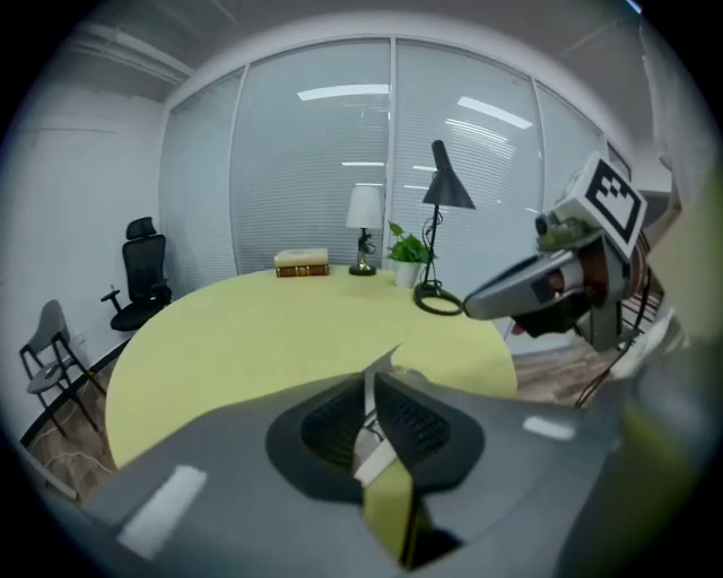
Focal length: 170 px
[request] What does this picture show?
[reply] A wide-angle view over a gripper shows a round yellow table with books, two lamps and a potted plant, with chairs to the left and another gripper to the right.
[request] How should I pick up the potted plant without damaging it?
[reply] Grip the pot, not the leaves.
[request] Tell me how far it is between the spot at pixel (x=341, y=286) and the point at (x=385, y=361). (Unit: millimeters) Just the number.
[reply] 420
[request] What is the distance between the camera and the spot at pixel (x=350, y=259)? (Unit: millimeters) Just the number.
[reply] 1032
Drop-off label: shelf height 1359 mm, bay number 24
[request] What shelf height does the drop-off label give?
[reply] The label gives a shelf height of 1359 mm.
